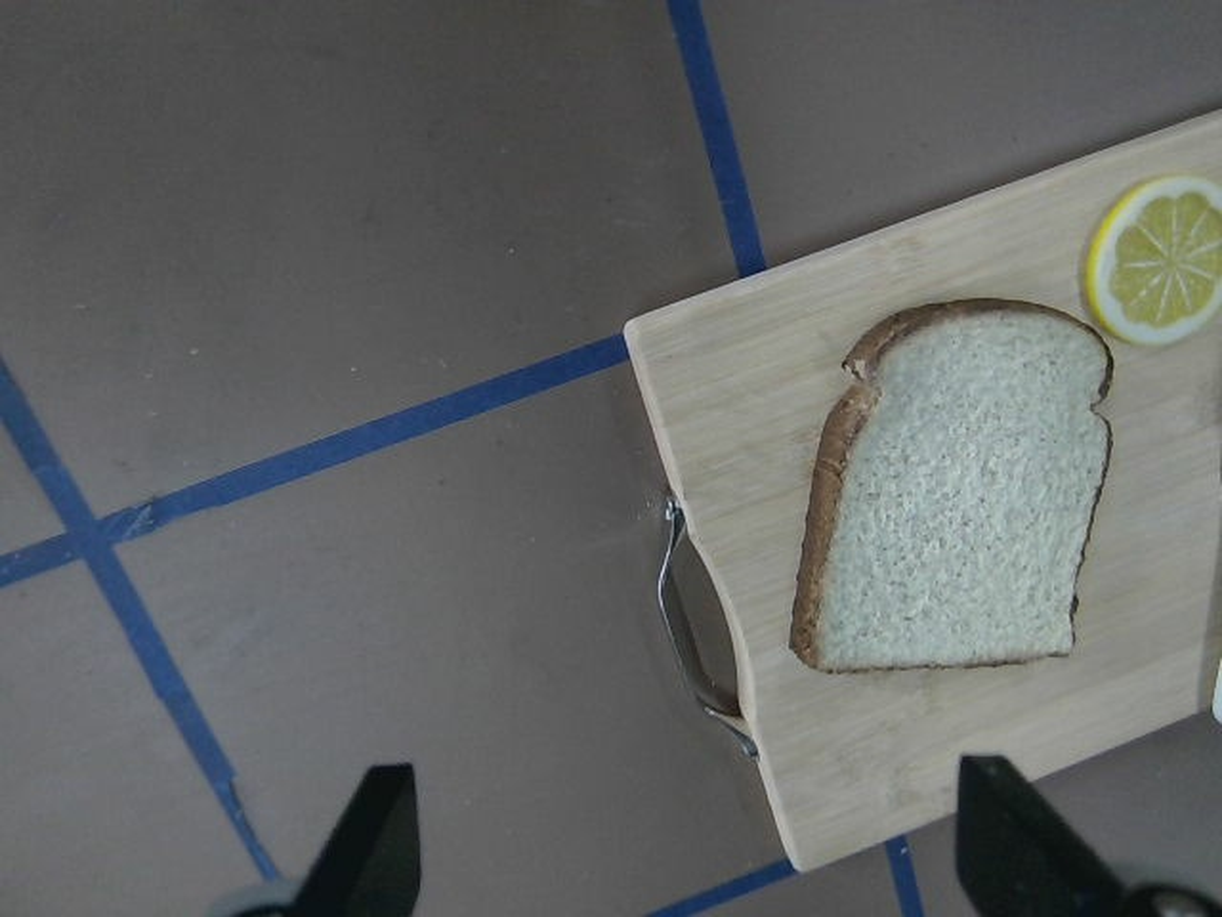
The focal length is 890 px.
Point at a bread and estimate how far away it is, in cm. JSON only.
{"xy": [961, 463], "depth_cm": 30.6}
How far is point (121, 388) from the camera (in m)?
0.28
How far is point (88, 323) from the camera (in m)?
0.27
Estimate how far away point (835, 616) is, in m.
0.32
